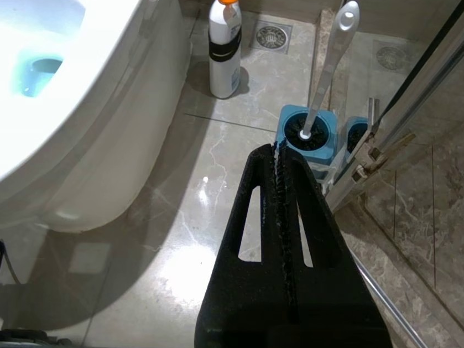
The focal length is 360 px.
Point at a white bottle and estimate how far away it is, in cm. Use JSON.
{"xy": [224, 16], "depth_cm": 64.3}
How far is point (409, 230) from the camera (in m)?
0.718
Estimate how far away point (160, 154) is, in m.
0.783
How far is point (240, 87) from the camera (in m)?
0.872
